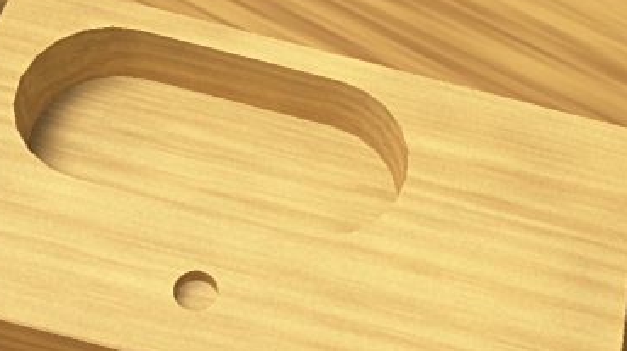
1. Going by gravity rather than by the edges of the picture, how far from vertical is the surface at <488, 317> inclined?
90°.
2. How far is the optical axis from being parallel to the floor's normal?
32°.
